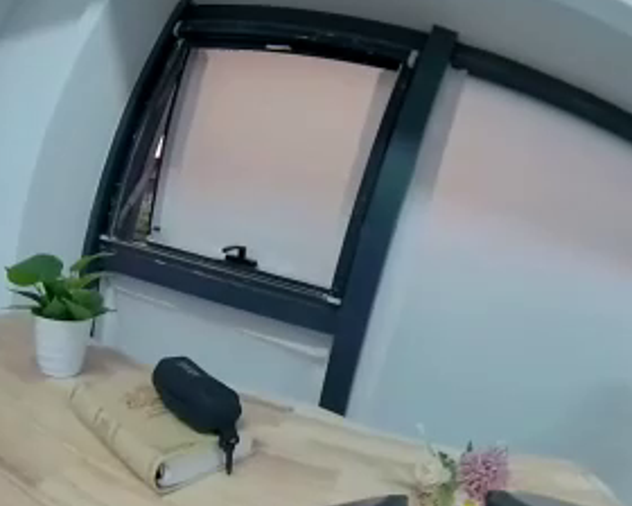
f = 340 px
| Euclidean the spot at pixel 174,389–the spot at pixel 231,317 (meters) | 0.65 |
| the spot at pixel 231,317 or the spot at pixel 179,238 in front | spot at pixel 231,317 |
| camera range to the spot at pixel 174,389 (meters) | 0.42 |
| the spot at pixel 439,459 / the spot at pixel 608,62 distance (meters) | 1.07 |
